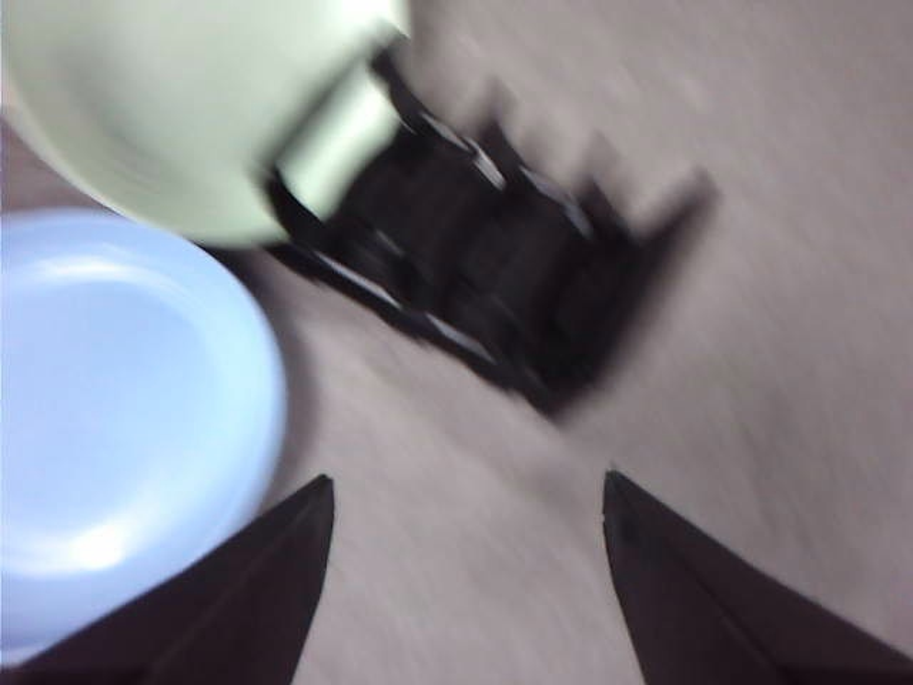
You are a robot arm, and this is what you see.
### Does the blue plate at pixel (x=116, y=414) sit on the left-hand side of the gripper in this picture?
yep

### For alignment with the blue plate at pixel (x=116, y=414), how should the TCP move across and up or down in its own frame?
left: 16.6 cm; down: 7.1 cm

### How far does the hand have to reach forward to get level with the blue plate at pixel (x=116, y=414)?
16.8 cm

